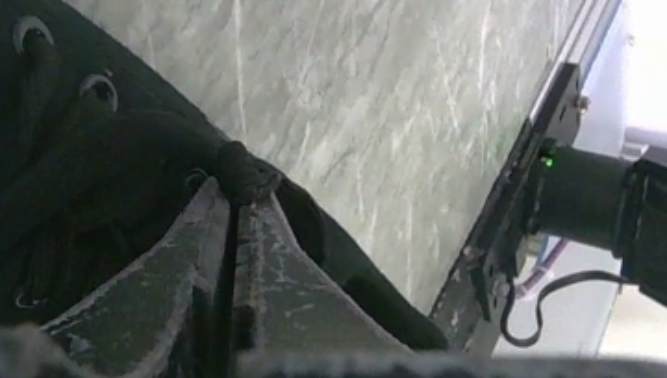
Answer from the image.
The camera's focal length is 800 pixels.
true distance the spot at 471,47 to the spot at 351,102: 5.3 inches
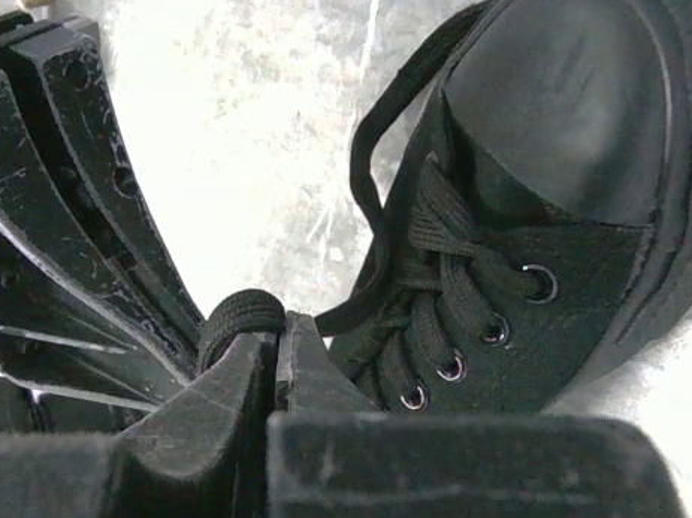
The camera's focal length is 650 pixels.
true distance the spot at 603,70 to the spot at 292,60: 7.2 inches
